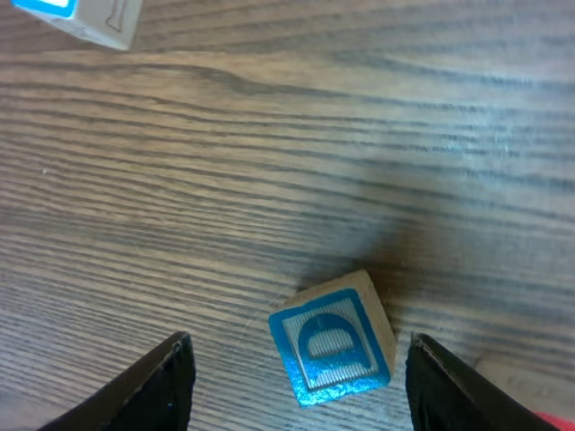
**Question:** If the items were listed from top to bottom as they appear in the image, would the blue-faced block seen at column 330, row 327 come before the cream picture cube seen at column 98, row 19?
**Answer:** No

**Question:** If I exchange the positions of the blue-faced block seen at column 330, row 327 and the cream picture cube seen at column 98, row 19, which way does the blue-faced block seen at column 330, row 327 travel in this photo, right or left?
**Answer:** Left

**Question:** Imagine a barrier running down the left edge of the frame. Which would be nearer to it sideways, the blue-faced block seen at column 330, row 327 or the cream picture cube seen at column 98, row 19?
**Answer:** The cream picture cube

